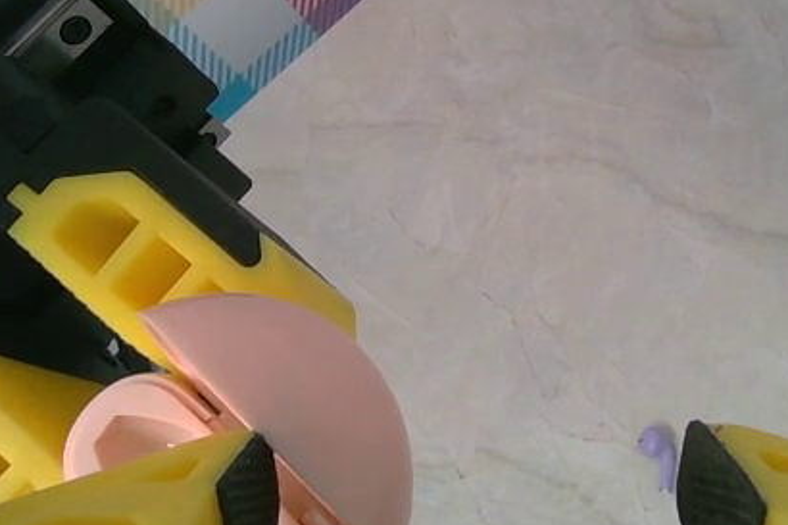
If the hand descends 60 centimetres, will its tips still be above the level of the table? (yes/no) no
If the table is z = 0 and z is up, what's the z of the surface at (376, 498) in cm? It's 32.7 centimetres up.
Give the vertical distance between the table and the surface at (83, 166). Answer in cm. Its height is 35.6 centimetres.
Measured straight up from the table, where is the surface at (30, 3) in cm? It's 36.5 centimetres up.
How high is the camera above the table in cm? The camera is at 41.9 centimetres.
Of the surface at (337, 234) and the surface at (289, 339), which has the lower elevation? The surface at (337, 234) is lower.
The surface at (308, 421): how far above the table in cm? Its height is 33.9 centimetres.
